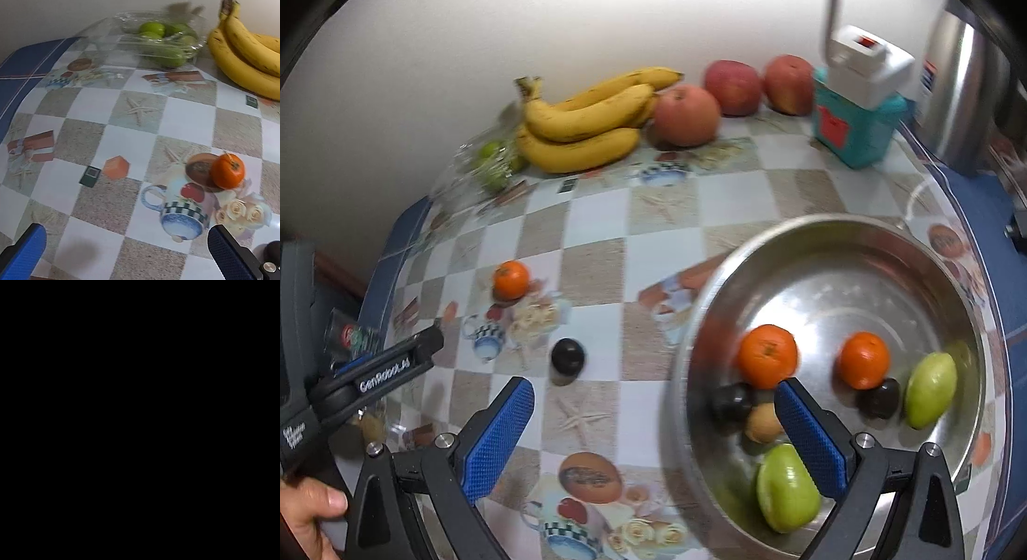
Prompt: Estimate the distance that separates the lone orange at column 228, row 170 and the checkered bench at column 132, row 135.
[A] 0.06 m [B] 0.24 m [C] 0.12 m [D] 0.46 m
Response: [C]

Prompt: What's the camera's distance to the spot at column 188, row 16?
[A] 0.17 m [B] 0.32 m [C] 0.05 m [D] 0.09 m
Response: [B]

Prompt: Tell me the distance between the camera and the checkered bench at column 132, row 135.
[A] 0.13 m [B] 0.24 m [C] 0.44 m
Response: [B]

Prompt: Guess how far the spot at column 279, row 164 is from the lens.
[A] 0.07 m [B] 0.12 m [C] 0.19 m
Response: [C]

